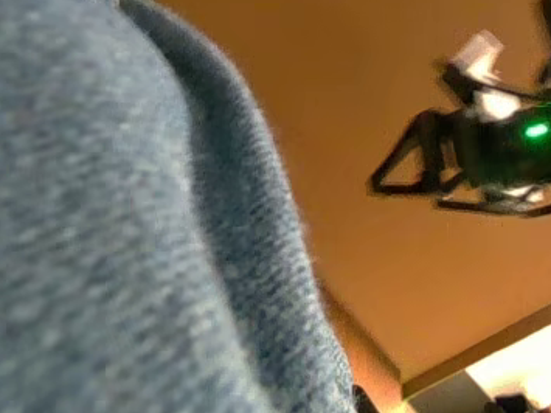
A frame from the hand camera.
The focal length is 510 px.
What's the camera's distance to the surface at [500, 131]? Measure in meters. roughly 0.373 m
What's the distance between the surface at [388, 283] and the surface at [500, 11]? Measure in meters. roughly 0.424 m
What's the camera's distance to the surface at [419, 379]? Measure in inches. roughly 32.9 in
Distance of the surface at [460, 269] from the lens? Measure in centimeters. roughly 75.7 cm
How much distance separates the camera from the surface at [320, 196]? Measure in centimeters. roughly 79.3 cm
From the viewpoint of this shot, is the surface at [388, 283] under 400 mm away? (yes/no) no
